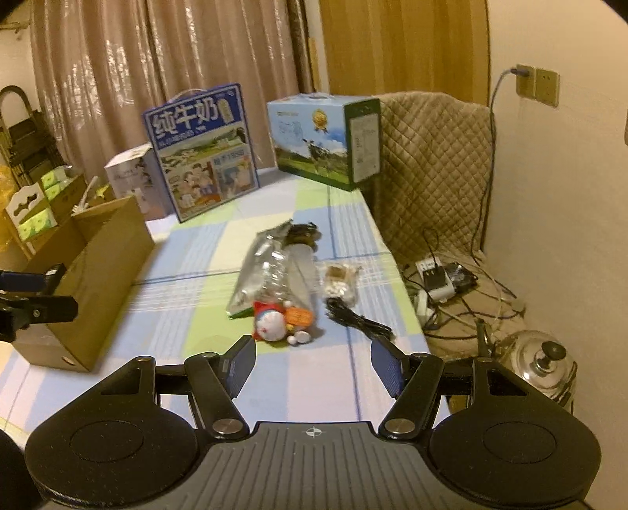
| the Doraemon toy located at (271, 324) or pixel (533, 176) farther away | pixel (533, 176) |
| estimated depth of pixel (245, 35) (cm) | 114.5 |
| camera range to pixel (204, 396) (cm) | 6.7 |
| depth reading for pixel (335, 159) (cm) | 62.6 |
| pixel (259, 40) z-depth (cm) | 117.4 |
| pixel (204, 396) / pixel (335, 159) distance (cm) | 63.2 |
